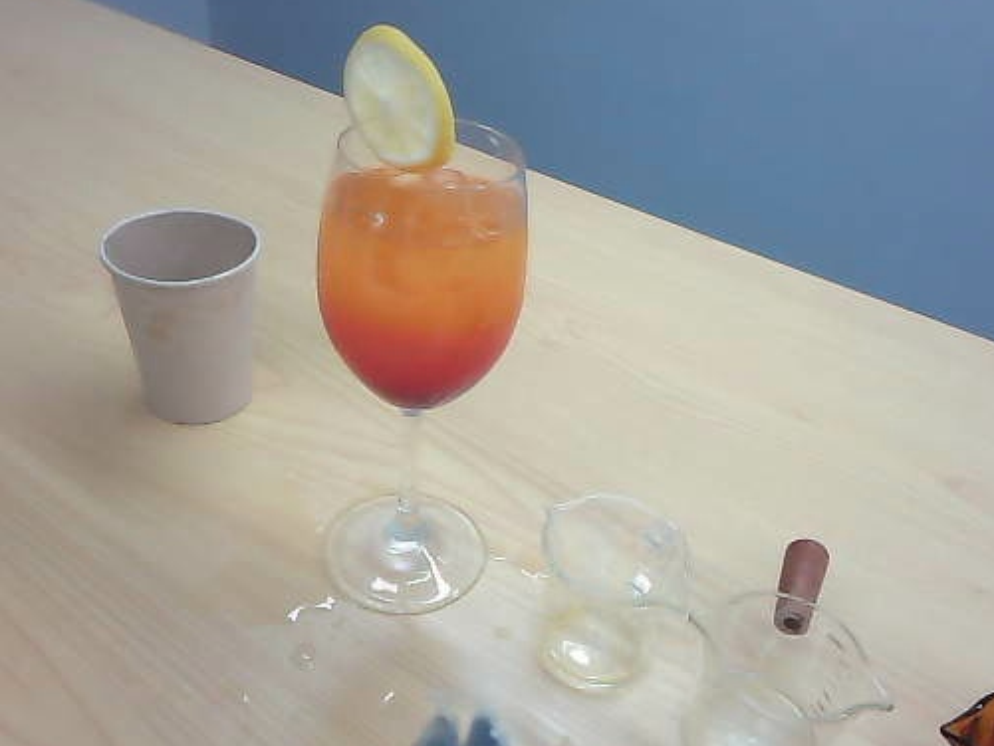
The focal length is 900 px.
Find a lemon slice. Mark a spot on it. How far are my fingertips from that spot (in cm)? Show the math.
Where the fingertips would meet: pixel (464, 735), depth ≈ 9.6 cm
Lemon slice: pixel (393, 88), depth ≈ 32.2 cm
Forward = object depth − fingertip depth = 32.2 − 9.6 = 22.6 cm
Right of the fingertips ≈ -4.6 cm
Down from the fingertips ≈ -14.3 cm
Straight-line distance = √(forward² + right² + down²) = √(22.6² + (-4.6)² + (-14.3)²) = 27.1 cm
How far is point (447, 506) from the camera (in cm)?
45.3
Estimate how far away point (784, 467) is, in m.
0.516
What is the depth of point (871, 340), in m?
0.645
